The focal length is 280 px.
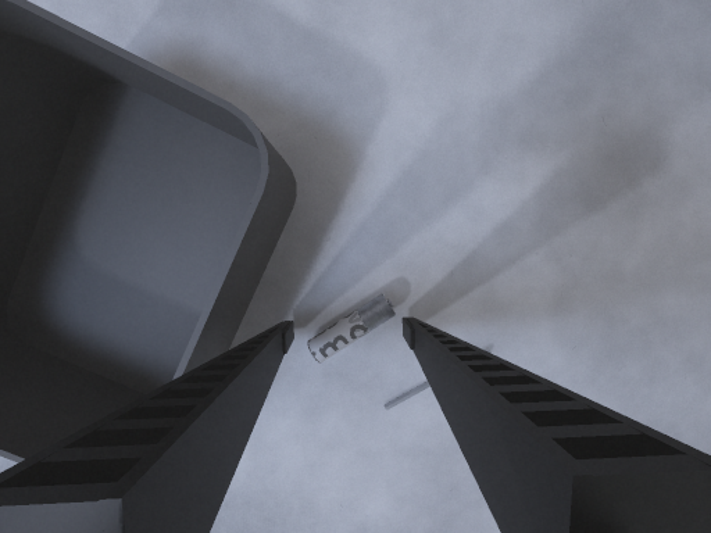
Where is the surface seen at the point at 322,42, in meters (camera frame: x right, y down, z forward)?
(-0.017, -0.118, 0.149)

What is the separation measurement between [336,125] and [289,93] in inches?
1.17

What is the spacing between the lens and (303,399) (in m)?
0.17

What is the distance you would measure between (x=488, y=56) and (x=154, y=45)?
6.92 inches

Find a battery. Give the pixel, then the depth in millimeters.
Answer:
[350, 328], 150 millimeters

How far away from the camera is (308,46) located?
0.15 metres

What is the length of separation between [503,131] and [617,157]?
0.220 feet

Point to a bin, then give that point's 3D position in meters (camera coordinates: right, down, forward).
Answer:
(117, 226), at (-0.129, -0.021, 0.152)

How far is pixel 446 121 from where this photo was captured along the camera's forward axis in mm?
154

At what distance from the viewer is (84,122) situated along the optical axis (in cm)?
14.7

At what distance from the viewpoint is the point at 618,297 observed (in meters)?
0.17

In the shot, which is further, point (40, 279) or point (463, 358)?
point (40, 279)

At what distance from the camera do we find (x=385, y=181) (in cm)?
15.7

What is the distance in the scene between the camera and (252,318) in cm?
16.3

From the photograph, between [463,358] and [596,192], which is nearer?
[463,358]

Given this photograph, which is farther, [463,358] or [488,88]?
[488,88]

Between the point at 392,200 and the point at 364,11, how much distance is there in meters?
0.10

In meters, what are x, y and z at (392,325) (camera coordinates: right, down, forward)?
(0.022, 0.035, 0.165)

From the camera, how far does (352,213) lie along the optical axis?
6.22 inches
